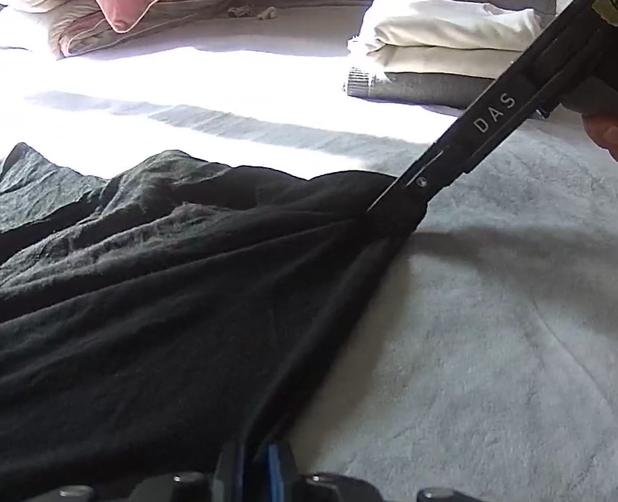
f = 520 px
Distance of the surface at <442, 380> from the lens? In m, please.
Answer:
about 0.182 m
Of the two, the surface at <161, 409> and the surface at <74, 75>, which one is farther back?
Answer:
the surface at <74, 75>
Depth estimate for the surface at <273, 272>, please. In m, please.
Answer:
about 0.229 m
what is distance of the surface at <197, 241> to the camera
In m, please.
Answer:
about 0.243 m
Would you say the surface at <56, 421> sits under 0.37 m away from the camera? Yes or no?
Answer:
yes
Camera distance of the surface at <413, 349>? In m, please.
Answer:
about 0.196 m
